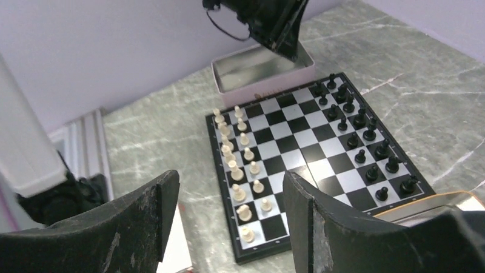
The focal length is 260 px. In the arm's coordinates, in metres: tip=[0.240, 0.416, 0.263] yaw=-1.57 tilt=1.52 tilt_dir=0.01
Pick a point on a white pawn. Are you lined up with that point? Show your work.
White pawn: at (257, 187)
Going straight down, the gripper lands at: (272, 271)
Gap right in the image ≈ -0.012 m
Gap up in the image ≈ 0.111 m
Image right, in the arm's axes = (cos(yaw), sin(yaw)) = (cos(-1.57), sin(-1.57)) = (0.001, -1.000)
Image up, in the arm's axes = (-sin(yaw), cos(yaw)) = (1.000, 0.001)
Move = gap right · image right + gap up · image up = -0.012 · (0.001, -1.000) + 0.111 · (1.000, 0.001) = (0.111, 0.012) m
New position = tip + move = (0.240, 0.416) + (0.111, 0.012) = (0.351, 0.428) m
Length of the move = √(0.111² + 0.012²) = 0.112 m
Lined up (within 0.02 m)? 0.112 ≥ 0.02, so no
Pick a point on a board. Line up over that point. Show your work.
Board: at (299, 145)
Going straight down, the gripper lands at: (272, 271)
Gap right in the image ≈ 0.058 m
Gap up in the image ≈ 0.186 m
Image right, in the arm's axes = (cos(yaw), sin(yaw)) = (cos(-1.57), sin(-1.57)) = (0.001, -1.000)
Image up, in the arm's axes = (-sin(yaw), cos(yaw)) = (1.000, 0.001)
Move = gap right · image right + gap up · image up = 0.058 · (0.001, -1.000) + 0.186 · (1.000, 0.001) = (0.186, -0.058) m
New position = tip + move = (0.240, 0.416) + (0.186, -0.058) = (0.426, 0.358) m
Length of the move = √(0.186² + (-0.058)²) = 0.195 m
Lined up before moving (within 0.02 m)? 0.195 ≥ 0.02, so no
